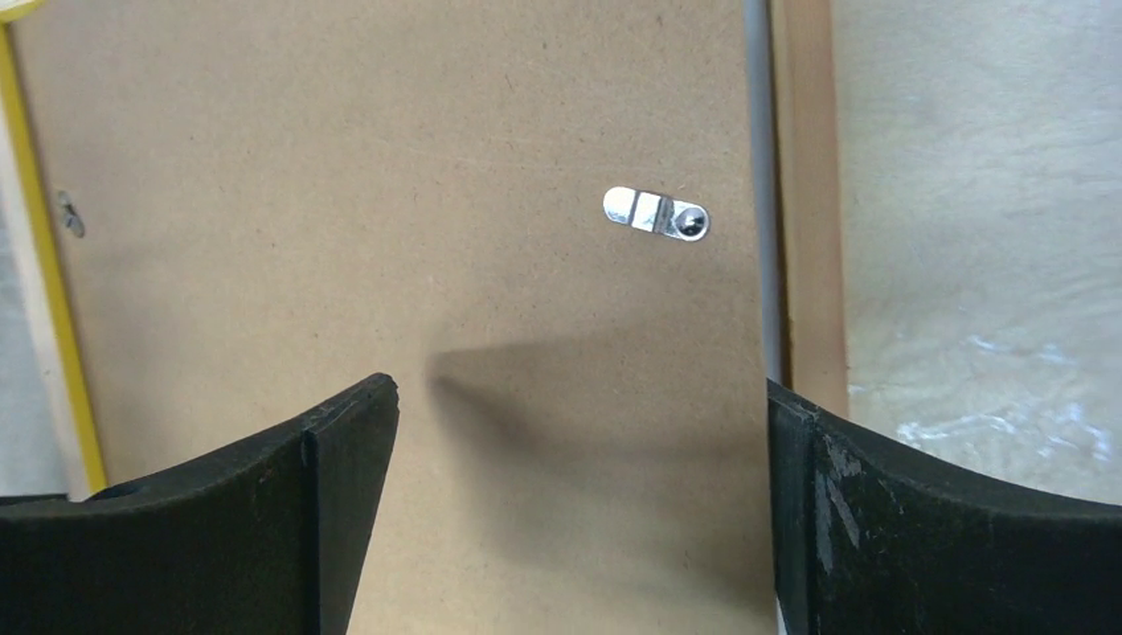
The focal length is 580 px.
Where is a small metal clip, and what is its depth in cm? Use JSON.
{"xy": [667, 217], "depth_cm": 12.2}
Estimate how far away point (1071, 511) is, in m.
0.062
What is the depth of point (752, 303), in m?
0.118
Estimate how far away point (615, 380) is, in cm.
13.4
